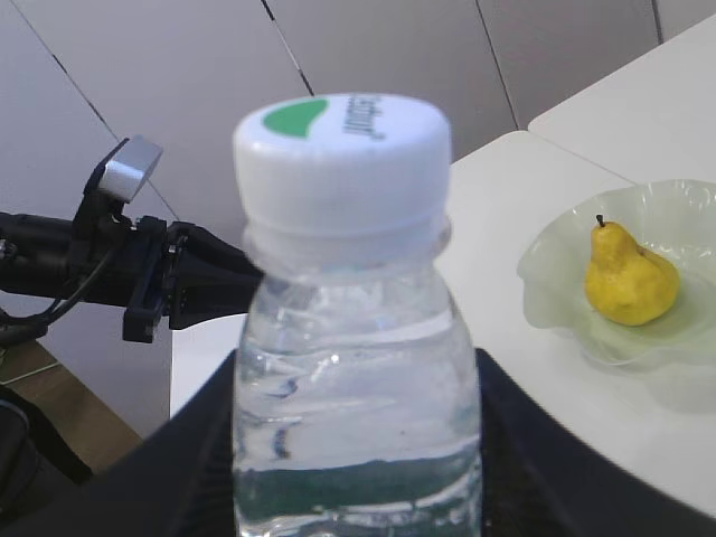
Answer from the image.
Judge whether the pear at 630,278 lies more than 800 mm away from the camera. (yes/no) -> no
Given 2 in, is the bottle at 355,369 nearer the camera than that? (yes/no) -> no
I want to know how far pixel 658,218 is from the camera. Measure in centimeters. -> 53.9
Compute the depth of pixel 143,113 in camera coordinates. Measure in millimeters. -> 1106
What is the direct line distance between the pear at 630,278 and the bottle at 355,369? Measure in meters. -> 0.429
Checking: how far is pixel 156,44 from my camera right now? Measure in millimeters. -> 1053
